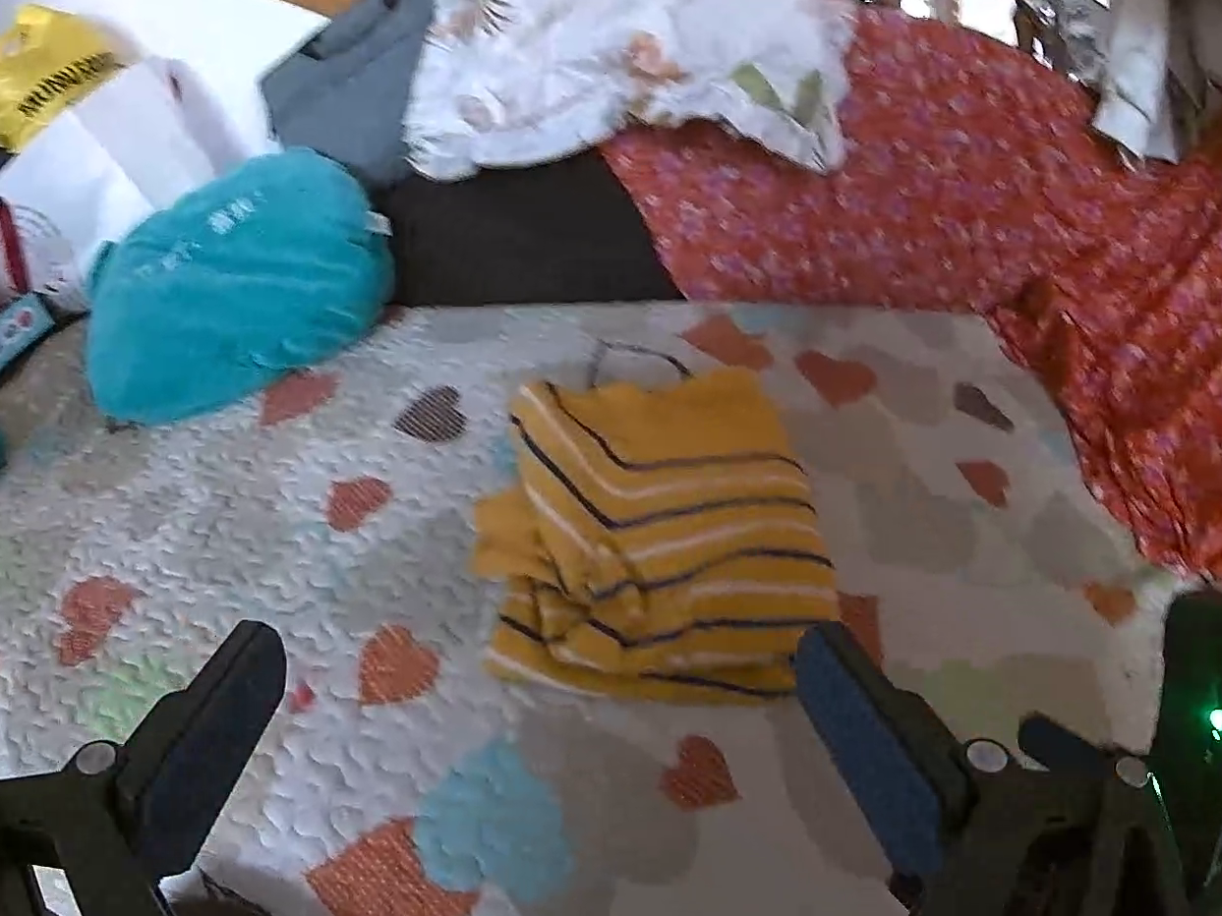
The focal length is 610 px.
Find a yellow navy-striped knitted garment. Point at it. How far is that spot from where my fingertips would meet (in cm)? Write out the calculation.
Where the fingertips would meet: at (541, 605), depth ≈ 13.1 cm
Yellow navy-striped knitted garment: at (658, 552), depth ≈ 33.9 cm
Forward = object depth − fingertip depth = 33.9 − 13.1 = 20.8 cm
Right of the fingertips ≈ 6.7 cm
Down from the fingertips ≈ 2.5 cm
Straight-line distance = √(forward² + right² + down²) = √(20.8² + 6.7² + 2.5²) = 22.0 cm
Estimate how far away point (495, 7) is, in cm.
48.9
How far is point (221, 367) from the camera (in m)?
0.555
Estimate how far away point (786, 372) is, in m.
0.576
